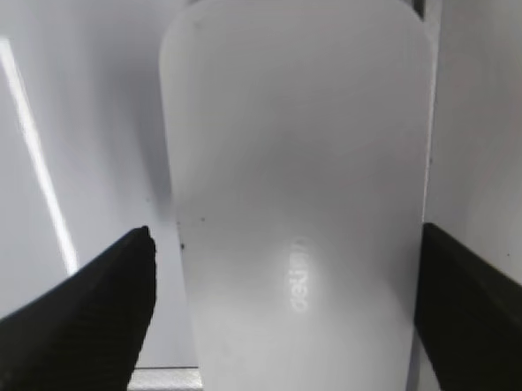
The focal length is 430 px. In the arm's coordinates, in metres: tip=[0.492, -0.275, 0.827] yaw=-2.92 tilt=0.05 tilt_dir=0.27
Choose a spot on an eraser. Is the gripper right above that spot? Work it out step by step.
Eraser: at (296, 188)
Going straight down, the gripper lands at: (280, 254)
Offset right in the picture ≈ 0.004 m
Offset up in the picture ≈ 0.023 m
Picture right, in the arm's axes = (cos(yaw), sin(yaw)) = (cos(-2.92), sin(-2.92)) = (-0.976, -0.220)
Picture up, in the arm's axes = (-sin(yaw), cos(yaw)) = (0.220, -0.976)
Move = offset right · picture right + offset up · picture up = 0.004 · (-0.976, -0.220) + 0.023 · (0.220, -0.976) = (0.001, -0.023) m
Target = tip + move = (0.492, -0.275) + (0.001, -0.023) = (0.493, -0.298) m
Length of the move = √(0.001² + (-0.023)²) = 0.023 m
Lined up (within 0.02 m)? 0.023 ≥ 0.02, so no
